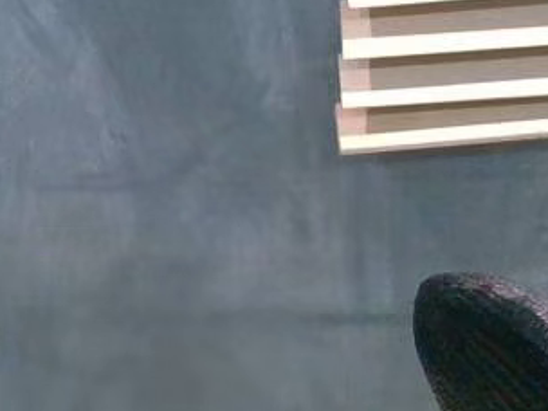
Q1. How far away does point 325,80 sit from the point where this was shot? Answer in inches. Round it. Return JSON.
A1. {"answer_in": 18}

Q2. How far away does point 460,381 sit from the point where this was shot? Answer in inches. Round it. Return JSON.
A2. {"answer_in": 4}

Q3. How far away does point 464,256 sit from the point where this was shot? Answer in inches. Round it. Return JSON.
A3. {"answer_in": 21}

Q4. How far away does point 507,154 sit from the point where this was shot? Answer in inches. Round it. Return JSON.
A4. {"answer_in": 19}

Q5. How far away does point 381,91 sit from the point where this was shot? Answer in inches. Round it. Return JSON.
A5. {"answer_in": 17}

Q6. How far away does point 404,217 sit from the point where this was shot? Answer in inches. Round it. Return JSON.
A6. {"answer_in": 20}

